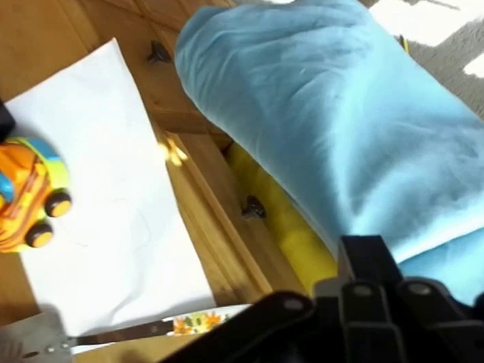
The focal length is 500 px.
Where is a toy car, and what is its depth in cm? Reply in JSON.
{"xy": [17, 194], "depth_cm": 47.9}
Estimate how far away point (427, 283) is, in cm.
13.1
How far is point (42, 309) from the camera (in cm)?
55.9
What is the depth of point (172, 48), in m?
0.68
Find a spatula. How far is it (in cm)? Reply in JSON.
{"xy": [17, 358], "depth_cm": 54.2}
